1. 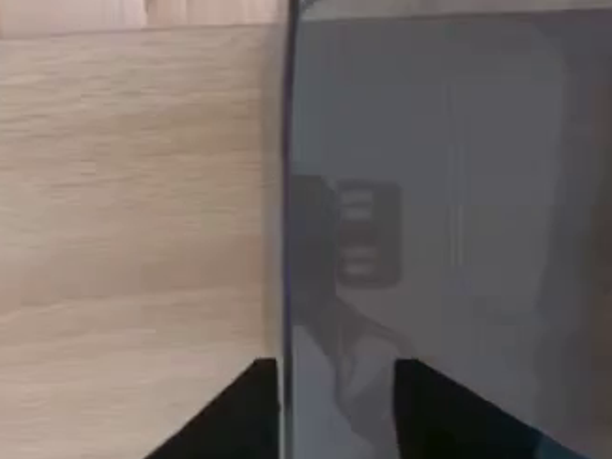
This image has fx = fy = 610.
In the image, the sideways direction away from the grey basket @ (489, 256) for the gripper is left.
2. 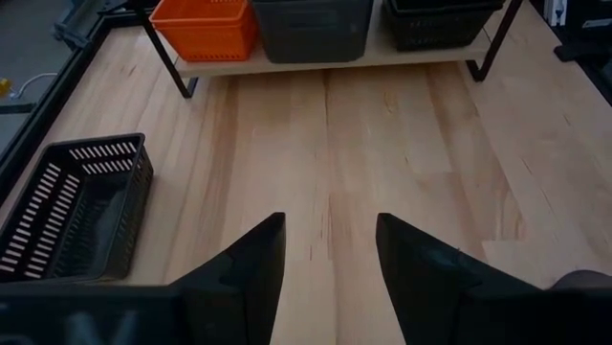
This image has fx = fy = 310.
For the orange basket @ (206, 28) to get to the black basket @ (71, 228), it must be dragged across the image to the left.
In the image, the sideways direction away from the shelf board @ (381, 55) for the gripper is left.
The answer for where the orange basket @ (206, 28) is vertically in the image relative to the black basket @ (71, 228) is up.
